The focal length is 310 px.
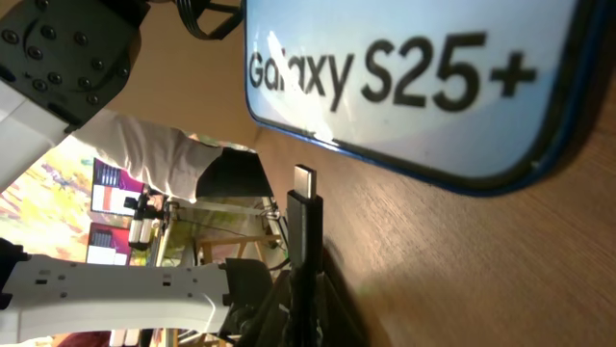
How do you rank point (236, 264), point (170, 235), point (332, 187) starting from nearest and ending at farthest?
1. point (236, 264)
2. point (332, 187)
3. point (170, 235)

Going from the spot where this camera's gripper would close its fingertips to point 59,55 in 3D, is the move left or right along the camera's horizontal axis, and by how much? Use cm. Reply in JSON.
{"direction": "left", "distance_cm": 13.3}

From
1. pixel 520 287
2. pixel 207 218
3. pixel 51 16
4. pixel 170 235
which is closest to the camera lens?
pixel 51 16

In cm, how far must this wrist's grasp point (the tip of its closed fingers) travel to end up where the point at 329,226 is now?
40.3

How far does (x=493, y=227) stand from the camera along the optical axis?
27.5cm

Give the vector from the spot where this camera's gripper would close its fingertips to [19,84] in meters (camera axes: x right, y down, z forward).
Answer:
(-0.157, -0.084, 0.076)

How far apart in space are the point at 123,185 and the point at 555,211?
2383 mm

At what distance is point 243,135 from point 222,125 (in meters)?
0.06

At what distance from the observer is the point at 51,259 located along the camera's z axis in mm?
300

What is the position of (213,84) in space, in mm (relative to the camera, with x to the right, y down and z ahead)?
(-223, -214, 754)

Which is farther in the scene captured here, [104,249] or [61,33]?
[104,249]

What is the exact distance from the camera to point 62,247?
2.36 meters

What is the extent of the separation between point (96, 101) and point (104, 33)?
4.0 centimetres

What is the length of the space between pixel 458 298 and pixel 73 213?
2.73m

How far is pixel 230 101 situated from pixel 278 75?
29.99 inches

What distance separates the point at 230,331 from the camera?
1.151 feet

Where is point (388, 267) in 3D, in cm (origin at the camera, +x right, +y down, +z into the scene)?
(9.9, 11.3, 37.3)

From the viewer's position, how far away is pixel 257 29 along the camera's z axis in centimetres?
7.5

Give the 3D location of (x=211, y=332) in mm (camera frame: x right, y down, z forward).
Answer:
(-105, 178, 348)

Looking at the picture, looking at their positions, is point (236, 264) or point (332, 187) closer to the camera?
point (236, 264)

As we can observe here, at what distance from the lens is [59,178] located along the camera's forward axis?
2157 millimetres

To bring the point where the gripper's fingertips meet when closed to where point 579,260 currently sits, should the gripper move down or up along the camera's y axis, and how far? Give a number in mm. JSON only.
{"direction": "down", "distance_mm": 28}

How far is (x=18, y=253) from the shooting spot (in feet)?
0.94

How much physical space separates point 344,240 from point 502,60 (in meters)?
0.44

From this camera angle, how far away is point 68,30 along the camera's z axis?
16.3 centimetres

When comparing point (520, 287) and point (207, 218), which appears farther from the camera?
point (207, 218)

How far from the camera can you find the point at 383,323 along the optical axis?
364 millimetres
